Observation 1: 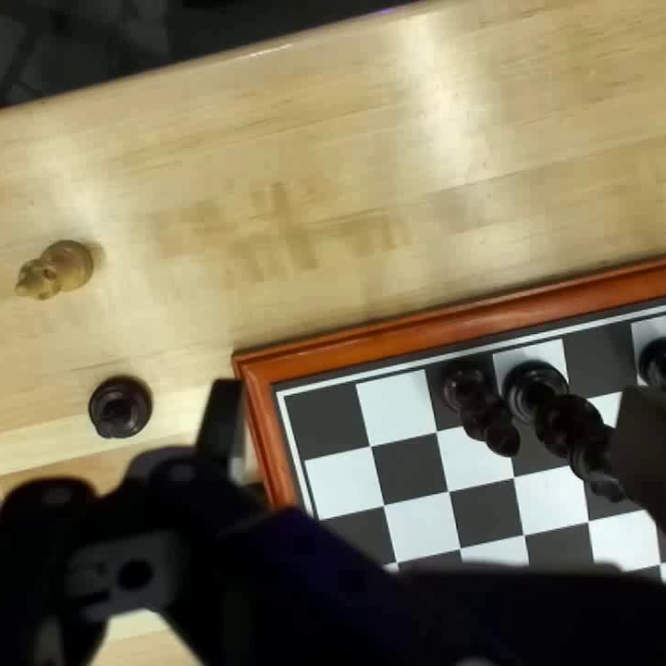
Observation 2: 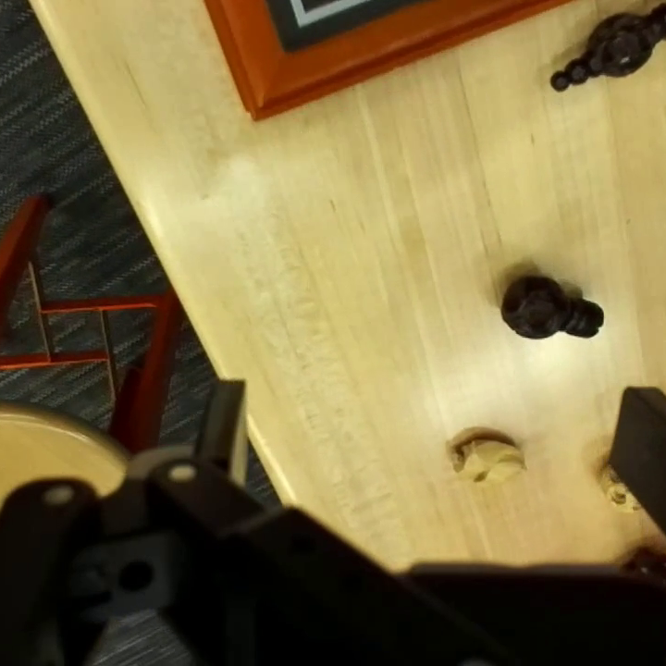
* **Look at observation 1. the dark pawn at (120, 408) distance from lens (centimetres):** 40
